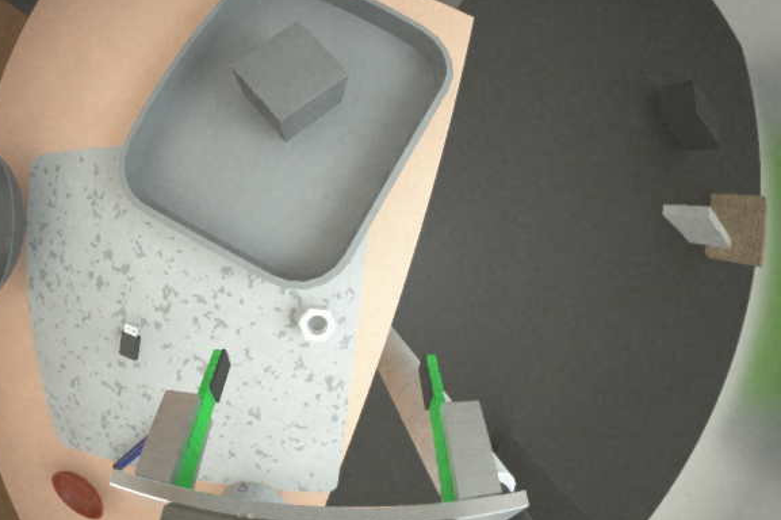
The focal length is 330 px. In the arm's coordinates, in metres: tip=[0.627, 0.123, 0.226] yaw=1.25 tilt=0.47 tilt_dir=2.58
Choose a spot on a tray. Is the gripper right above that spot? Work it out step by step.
Tray: at (263, 175)
Where the gripper would land: (315, 294)
Offset right in the image ≈ -0.041 m
Offset up in the image ≈ 0.096 m
Image right, in the arm's axes = (cos(yaw), sin(yaw)) = (cos(1.25), sin(1.25)) = (0.315, 0.949)
Image up, in the arm's axes = (-sin(yaw), cos(yaw)) = (-0.949, 0.315)
Move = offset right * image right + offset up * image up = -0.041 * (0.315, 0.949) + 0.096 * (-0.949, 0.315) = (-0.104, -0.009) m
Target = tip + move = (0.627, 0.123) + (-0.104, -0.009) = (0.523, 0.114) m
Distance to move = sqrt((-0.104)^2 + (-0.009)^2) = 0.104 m
Lined up (within 0.02 m)? 0.104 >= 0.02, so no
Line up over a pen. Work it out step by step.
Pen: at (130, 455)
Where the gripper would land: (315, 294)
Offset right in the image ≈ -0.203 m
Offset up in the image ≈ -0.172 m
Image right, in the arm's axes = (cos(yaw), sin(yaw)) = (cos(1.25), sin(1.25)) = (0.315, 0.949)
Image up, in the arm's axes = (-sin(yaw), cos(yaw)) = (-0.949, 0.315)
Move = offset right * image right + offset up * image up = -0.203 * (0.315, 0.949) + (-0.172) * (-0.949, 0.315) = (0.099, -0.247) m
Target = tip + move = (0.627, 0.123) + (0.099, -0.247) = (0.726, -0.124) m
Distance to move = sqrt(0.099^2 + (-0.247)^2) = 0.266 m
Lined up already (within 0.02 m)? 0.266 >= 0.02, so no
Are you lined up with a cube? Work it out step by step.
Cube: at (291, 80)
Where the gripper would land: (315, 294)
Offset right in the image ≈ -0.019 m
Offset up in the image ≈ 0.151 m
Image right, in the arm's axes = (cos(yaw), sin(yaw)) = (cos(1.25), sin(1.25)) = (0.315, 0.949)
Image up, in the arm's axes = (-sin(yaw), cos(yaw)) = (-0.949, 0.315)
Move = offset right * image right + offset up * image up = -0.019 * (0.315, 0.949) + 0.151 * (-0.949, 0.315) = (-0.149, 0.030) m
Target = tip + move = (0.627, 0.123) + (-0.149, 0.030) = (0.478, 0.153) m
Distance to move = sqrt((-0.149)^2 + 0.030^2) = 0.152 m
Lined up (within 0.02 m)? 0.152 >= 0.02, so no
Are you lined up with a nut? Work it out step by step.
Nut: at (313, 332)
Where the gripper would land: (315, 294)
Offset right in the image ≈ -0.002 m
Offset up in the image ≈ -0.029 m
Image right, in the arm's axes = (cos(yaw), sin(yaw)) = (cos(1.25), sin(1.25)) = (0.315, 0.949)
Image up, in the arm's axes = (-sin(yaw), cos(yaw)) = (-0.949, 0.315)
Move = offset right * image right + offset up * image up = -0.002 * (0.315, 0.949) + (-0.029) * (-0.949, 0.315) = (0.027, -0.011) m
Target = tip + move = (0.627, 0.123) + (0.027, -0.011) = (0.654, 0.112) m
Distance to move = sqrt(0.027^2 + (-0.011)^2) = 0.029 m
Lined up (within 0.02 m)? 0.029 >= 0.02, so no
